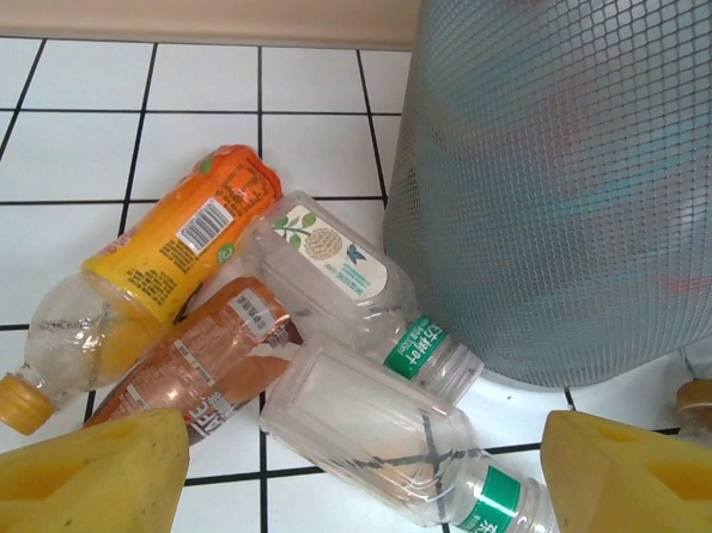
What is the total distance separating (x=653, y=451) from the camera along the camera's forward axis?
72 millimetres

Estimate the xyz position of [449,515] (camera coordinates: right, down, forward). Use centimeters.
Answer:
(4.6, 12.3, 23.3)

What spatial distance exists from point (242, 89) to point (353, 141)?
0.119 meters

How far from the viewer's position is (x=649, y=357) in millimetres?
242

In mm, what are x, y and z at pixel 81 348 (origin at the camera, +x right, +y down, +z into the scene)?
(-144, 43, 248)

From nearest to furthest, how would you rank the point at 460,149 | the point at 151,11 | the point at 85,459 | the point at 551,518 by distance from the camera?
the point at 85,459
the point at 460,149
the point at 551,518
the point at 151,11

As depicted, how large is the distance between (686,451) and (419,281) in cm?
22.9

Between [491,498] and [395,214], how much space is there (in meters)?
0.173

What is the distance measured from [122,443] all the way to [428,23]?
0.191 m

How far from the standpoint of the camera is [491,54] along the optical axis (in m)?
0.167

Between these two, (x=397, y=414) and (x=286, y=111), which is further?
(x=286, y=111)

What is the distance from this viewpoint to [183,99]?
42.0cm

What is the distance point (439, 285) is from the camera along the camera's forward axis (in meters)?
0.282

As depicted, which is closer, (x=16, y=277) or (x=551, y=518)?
(x=551, y=518)

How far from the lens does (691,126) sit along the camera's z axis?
0.133 meters

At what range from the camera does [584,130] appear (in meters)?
0.152

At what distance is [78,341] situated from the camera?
0.248 m

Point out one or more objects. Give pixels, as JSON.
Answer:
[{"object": "clear bottle", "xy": [372, 420]}]
